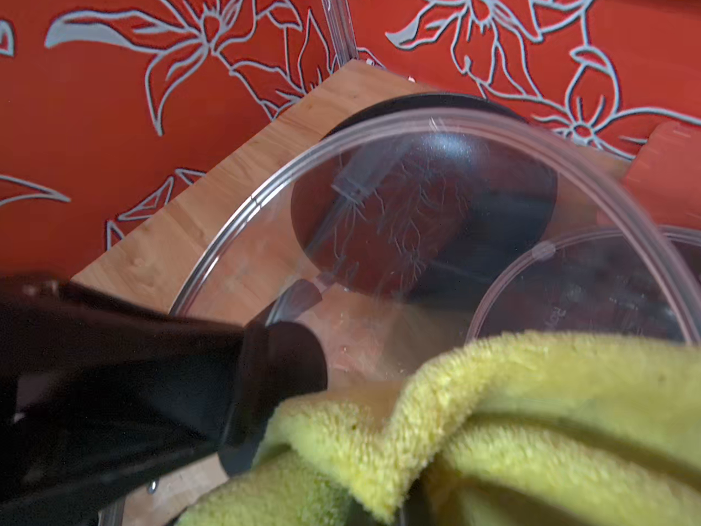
quick check: the spot at column 12, row 99 or the spot at column 676, row 89 closer to cam? Return JSON. -> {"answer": "spot at column 676, row 89"}
distance from camera to the spot at column 573, row 61 (m)? Round it. Return JSON. -> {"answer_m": 0.47}
From where this photo was taken, how far away is the spot at column 475, row 11 (m)? Round it. Return JSON. -> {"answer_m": 0.54}
is the camera less than 0.12 metres away from the spot at column 429, row 502
Return JSON. -> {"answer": true}
